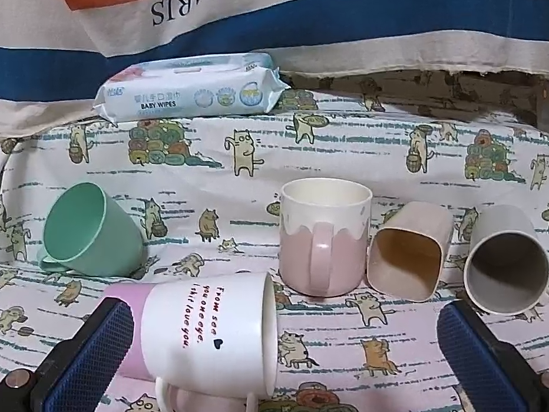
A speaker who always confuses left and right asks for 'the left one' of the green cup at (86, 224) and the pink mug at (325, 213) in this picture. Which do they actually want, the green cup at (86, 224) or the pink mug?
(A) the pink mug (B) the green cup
A

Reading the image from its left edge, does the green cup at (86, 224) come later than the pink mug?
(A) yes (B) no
B

